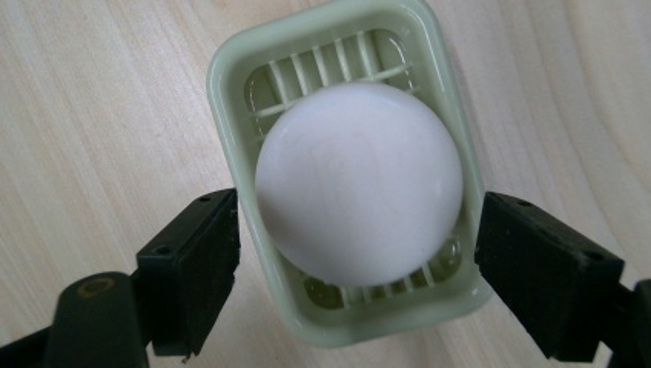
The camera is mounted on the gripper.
### Can you tell me if the round white soap bar located at [360, 186] is narrow enough for a gripper that opens to 43 mm? Answer yes or no.
No

### Toward the pale green slotted soap dish located at [353, 40], does the round white soap bar located at [360, 186] need to move up or down in the image?
Up

